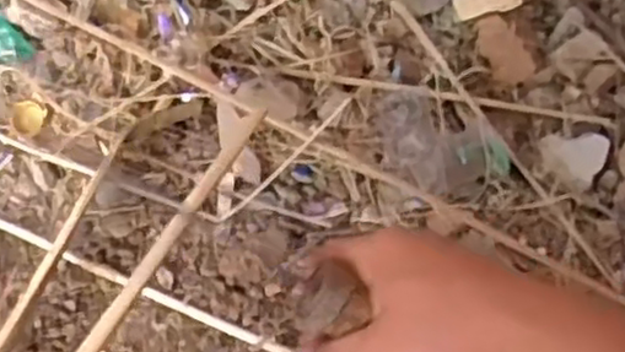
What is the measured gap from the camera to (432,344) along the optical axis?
0.371 m

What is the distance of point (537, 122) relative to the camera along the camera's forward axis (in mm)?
990

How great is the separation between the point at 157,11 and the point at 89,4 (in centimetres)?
8.3

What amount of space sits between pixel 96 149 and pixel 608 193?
0.566 metres

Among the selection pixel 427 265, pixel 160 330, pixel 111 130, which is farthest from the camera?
pixel 111 130

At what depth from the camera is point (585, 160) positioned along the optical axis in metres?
0.968

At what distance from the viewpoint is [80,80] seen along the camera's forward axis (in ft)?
3.238

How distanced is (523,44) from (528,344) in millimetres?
720

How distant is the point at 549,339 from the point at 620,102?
2.408 feet

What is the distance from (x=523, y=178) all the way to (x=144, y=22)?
0.478m

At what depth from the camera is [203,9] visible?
103.1 centimetres

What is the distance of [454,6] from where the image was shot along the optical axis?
41.03 inches

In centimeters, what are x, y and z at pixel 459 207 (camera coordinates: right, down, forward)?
(15.7, 3.3, 94.3)

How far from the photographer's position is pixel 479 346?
36.1cm

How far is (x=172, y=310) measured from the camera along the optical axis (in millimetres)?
871

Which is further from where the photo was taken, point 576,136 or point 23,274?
point 576,136

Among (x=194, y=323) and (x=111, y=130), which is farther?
(x=111, y=130)

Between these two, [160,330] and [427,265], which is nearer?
[427,265]

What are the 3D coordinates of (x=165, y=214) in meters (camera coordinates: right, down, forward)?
(-0.158, 0.040, 0.921)

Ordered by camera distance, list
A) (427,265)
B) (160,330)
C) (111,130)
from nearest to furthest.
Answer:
1. (427,265)
2. (160,330)
3. (111,130)

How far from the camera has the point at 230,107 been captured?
977 mm

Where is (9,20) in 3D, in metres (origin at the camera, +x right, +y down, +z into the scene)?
(-0.363, -0.186, 1.008)

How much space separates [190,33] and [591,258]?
0.505 m
